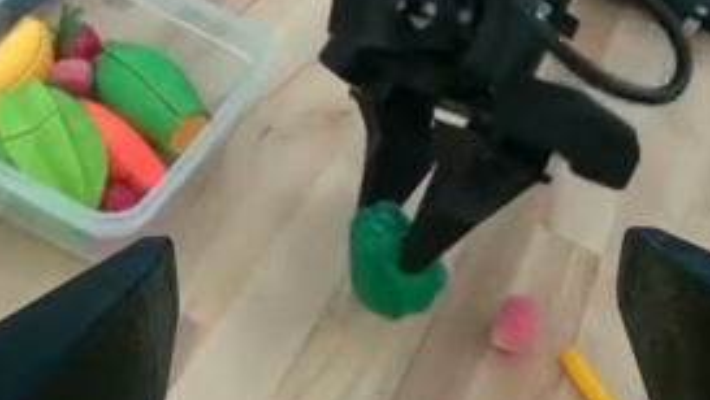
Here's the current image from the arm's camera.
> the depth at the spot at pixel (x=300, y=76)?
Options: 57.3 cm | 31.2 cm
57.3 cm
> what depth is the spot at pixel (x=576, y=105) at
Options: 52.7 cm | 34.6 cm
34.6 cm
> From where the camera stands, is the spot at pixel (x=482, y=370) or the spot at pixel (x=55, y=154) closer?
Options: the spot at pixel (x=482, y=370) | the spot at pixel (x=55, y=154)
the spot at pixel (x=55, y=154)
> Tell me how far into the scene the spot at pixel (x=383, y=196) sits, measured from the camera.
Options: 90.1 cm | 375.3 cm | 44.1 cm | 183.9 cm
44.1 cm
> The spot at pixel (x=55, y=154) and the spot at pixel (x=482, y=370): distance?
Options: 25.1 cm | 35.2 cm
25.1 cm
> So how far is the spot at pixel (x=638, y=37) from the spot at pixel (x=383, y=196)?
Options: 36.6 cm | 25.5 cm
36.6 cm
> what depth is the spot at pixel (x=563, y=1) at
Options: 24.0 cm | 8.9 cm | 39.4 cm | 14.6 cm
39.4 cm
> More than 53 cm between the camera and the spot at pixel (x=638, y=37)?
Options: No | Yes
Yes
